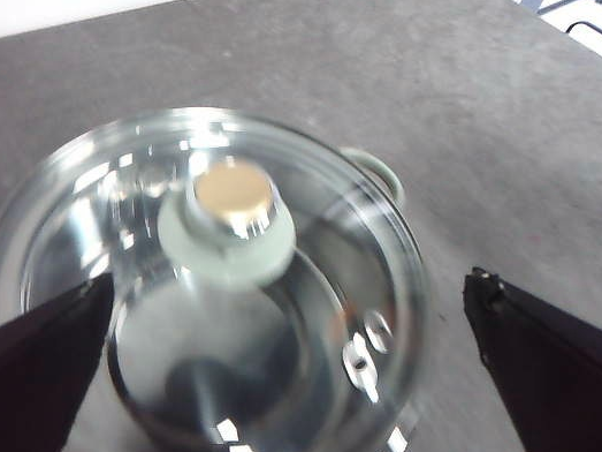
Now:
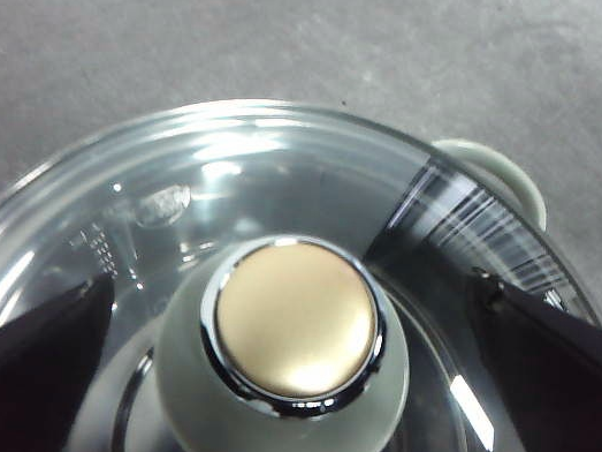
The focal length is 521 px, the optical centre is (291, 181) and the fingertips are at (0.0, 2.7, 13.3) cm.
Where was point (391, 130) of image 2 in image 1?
[311, 138]
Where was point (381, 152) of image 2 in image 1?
[304, 152]
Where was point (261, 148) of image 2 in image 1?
[225, 144]
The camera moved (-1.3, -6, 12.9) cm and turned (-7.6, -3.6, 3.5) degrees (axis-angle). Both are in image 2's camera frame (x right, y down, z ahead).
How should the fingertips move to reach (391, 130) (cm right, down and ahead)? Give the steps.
Same point in image 1: (311, 138)
Lens distortion: small
Without the rotation = (311, 138) rotated by (7.6, 3.6, -3.5) degrees = (340, 65)
Parallax in y = 65 - 130 = -65 px
Pixels from centre = 65 - 181 = -116 px
Depth = (focal length × move down - pixels from centre × move ahead) / parallax = (521 × (-6) - (-116) × 12.9) / (-65) = (-3126 - (-1496.4)) / (-65) = -1629.6 / (-65) = 25.1 cm
Right of the camera = (x - centre x) × depth / focal length = (391 - 291) × 25.1 / 521 = 4.8 cm
Down from the camera = (y - centre y) × depth / focal length = (130 - 181) × 25.1 / 521 = -2.5 cm
From the fingertips = (right, down, depth) - fingertips = (4.8, -2.5, 25.1) - (0.0, 2.7, 13.3) = (4.8, -5.2, 11.8) cm
Between the fingers? no
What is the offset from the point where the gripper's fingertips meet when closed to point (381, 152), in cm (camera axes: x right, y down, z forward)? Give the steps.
Same point in image 1: (304, 152)
Lens distortion: small
Without the rotation = (304, 152) rotated by (7.6, 3.6, -3.5) degrees = (333, 80)
Parallax in y = 80 - 152 = -72 px
Pixels from centre = 80 - 181 = -101 px
Depth = (focal length × move down - pixels from centre × move ahead) / parallax = (521 × (-6) - (-101) × 12.9) / (-72) = (-3126 - (-1302.9)) / (-72) = -1823.1 / (-72) = 25.3 cm
Right of the camera = (x - centre x) × depth / focal length = (381 - 291) × 25.3 / 521 = 4.4 cm
Down from the camera = (y - centre y) × depth / focal length = (152 - 181) × 25.3 / 521 = -1.4 cm
From the fingertips = (right, down, depth) - fingertips = (4.4, -1.4, 25.3) - (0.0, 2.7, 13.3) = (4.4, -4.1, 12.0) cm
Between the fingers? no
